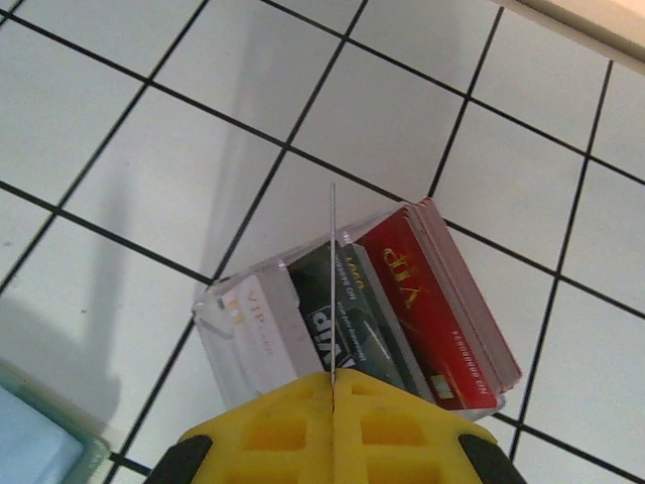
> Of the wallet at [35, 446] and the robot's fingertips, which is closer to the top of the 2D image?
The robot's fingertips
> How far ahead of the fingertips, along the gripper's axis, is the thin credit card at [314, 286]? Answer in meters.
0.091
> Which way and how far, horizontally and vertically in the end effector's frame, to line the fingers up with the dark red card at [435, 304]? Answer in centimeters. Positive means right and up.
[4.6, -2.4]
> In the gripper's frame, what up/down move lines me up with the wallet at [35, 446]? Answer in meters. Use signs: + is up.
-0.103
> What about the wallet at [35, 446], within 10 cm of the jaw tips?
No
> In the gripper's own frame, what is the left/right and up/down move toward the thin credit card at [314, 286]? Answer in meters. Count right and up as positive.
[-0.006, -0.028]
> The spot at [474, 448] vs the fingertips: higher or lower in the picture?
Lower
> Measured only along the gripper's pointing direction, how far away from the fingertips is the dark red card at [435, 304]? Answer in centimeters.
7.1
